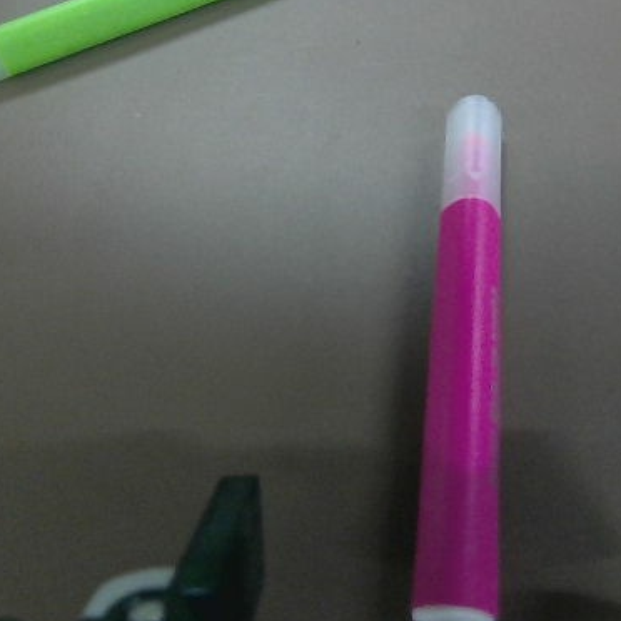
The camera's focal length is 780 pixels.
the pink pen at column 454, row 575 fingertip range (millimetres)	18
